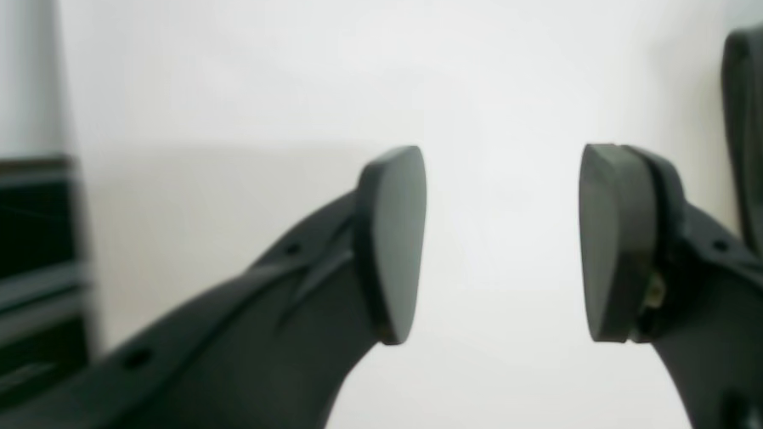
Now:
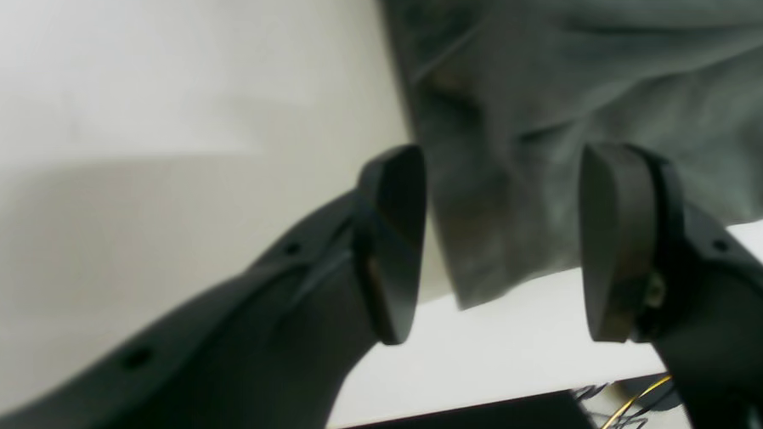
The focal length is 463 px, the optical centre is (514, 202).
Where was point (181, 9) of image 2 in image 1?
[535, 153]
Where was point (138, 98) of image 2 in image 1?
[501, 216]
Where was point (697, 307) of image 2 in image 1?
on the gripper
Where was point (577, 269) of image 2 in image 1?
out of view
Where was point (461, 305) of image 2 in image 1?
hidden
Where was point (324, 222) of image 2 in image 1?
on the gripper
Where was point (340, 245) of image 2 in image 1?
on the gripper
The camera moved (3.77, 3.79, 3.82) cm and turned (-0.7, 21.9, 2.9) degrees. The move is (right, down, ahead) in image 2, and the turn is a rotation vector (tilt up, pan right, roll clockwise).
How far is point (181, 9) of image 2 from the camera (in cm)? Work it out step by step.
Match in image 1: (535, 153)
Lens distortion: small
With the camera's turn undone = (535, 153) rotated by (0.7, -21.9, -2.9) degrees = (349, 148)
Parallax in x = 349 - 181 = 168 px
Pixels from centre = 349 - 514 = -165 px
Depth = (focal length * move right - pixels from centre * move ahead) / parallax = (463 * 3.77 - (-165) * 3.82) / 168 = (1745.51 - (-630.3)) / 168 = 2375.81 / 168 = 14.1 cm
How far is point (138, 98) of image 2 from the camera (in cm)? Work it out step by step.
Match in image 1: (501, 216)
Lens distortion: small
With the camera's turn undone = (501, 216) rotated by (0.7, -21.9, -2.9) degrees = (313, 217)
Parallax in x = 313 - 138 = 175 px
Pixels from centre = 313 - 514 = -201 px
Depth = (focal length * move right - pixels from centre * move ahead) / parallax = (463 * 3.77 - (-201) * 3.82) / 175 = (1745.51 - (-767.82)) / 175 = 2513.33 / 175 = 14.4 cm
